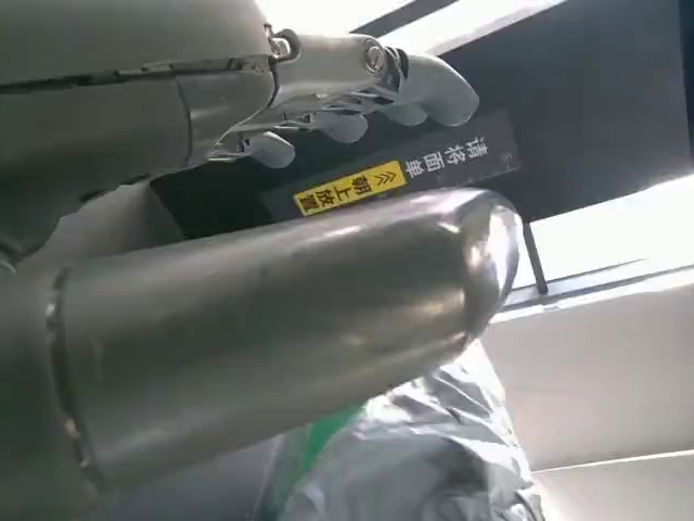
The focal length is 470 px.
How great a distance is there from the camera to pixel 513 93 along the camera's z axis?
0.269 meters

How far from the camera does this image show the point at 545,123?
0.274 metres

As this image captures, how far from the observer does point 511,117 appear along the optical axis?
10.86 inches

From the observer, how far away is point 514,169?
0.292m
